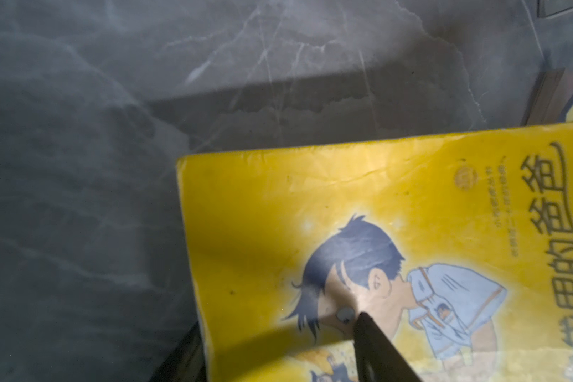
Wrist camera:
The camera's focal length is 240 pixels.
If the yellow book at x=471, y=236 is dragged toward the cartoon boy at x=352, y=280, which side of the yellow book trails, right or left? Right
If the box drawn around the yellow book is expanded until it covers the cartoon boy too, which vertical edge of the box stays where it was, the left or right one? Right
